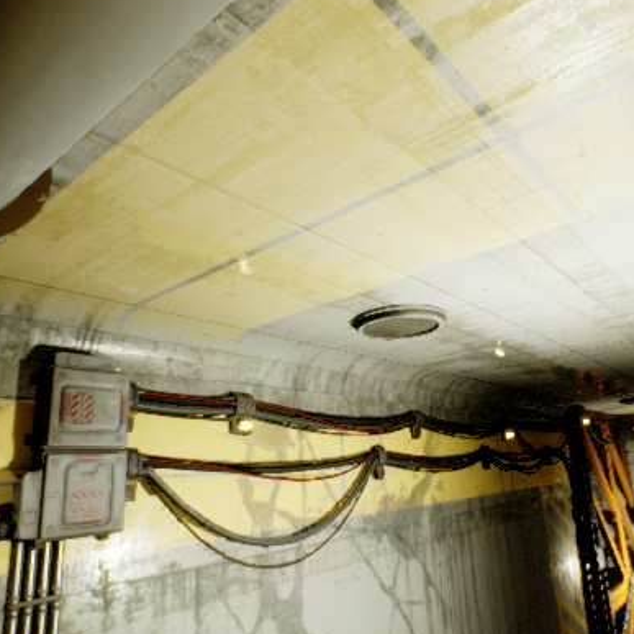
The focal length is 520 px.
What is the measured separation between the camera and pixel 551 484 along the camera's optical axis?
34.0 feet

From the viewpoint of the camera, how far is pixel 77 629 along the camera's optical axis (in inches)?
143

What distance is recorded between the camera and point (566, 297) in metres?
4.24

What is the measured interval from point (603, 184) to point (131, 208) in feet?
7.73

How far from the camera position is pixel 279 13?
162 centimetres

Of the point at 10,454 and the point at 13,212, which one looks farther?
the point at 10,454

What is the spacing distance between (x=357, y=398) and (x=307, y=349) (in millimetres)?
1248

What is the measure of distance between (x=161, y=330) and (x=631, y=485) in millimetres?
16428

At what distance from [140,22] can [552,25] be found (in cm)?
132

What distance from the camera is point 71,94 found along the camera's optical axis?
44.9 inches

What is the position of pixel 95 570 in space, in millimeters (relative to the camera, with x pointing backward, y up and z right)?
(-3800, -1796, -1533)

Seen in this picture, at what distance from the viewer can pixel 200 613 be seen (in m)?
4.26

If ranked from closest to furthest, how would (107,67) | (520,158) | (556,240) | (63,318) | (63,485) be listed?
(107,67)
(520,158)
(556,240)
(63,485)
(63,318)

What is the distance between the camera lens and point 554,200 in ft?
8.83

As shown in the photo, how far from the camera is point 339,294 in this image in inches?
157

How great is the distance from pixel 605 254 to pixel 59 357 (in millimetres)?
3814

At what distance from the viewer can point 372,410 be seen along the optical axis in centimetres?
652

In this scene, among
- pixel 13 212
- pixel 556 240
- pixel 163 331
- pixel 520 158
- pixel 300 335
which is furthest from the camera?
pixel 300 335

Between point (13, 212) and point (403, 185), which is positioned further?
point (403, 185)

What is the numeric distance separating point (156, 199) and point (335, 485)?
4044 mm

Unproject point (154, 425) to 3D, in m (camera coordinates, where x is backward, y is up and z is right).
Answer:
(-4.39, -0.89, -1.29)

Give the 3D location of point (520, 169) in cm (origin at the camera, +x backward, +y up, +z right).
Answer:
(-241, 69, 96)

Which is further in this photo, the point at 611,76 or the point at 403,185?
the point at 403,185
